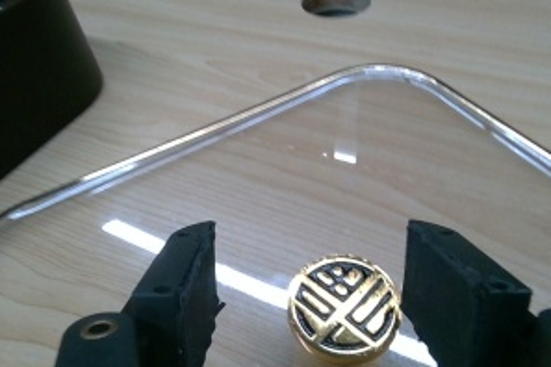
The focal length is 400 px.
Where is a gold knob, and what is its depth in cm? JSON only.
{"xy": [344, 306], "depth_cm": 11.5}
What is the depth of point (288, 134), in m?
0.21
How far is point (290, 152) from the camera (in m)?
0.20
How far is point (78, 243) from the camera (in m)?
0.17
